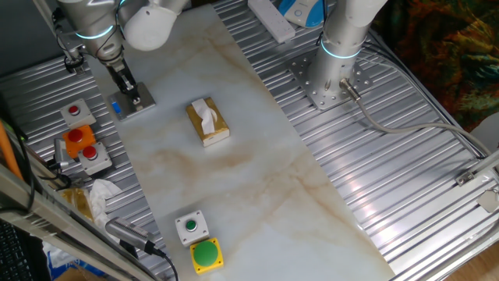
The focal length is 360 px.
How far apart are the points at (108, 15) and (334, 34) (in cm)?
59.6
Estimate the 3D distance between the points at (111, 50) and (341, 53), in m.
0.643
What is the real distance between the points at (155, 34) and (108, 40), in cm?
17.9
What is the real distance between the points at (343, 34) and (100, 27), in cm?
63.1
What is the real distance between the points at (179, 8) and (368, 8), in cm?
48.0
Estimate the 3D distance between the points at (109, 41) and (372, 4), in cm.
66.1
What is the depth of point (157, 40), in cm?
78.8
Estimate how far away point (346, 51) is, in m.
1.055
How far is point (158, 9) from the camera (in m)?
0.729
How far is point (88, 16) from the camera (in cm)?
79.2
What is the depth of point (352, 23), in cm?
96.1
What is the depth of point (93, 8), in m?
0.775
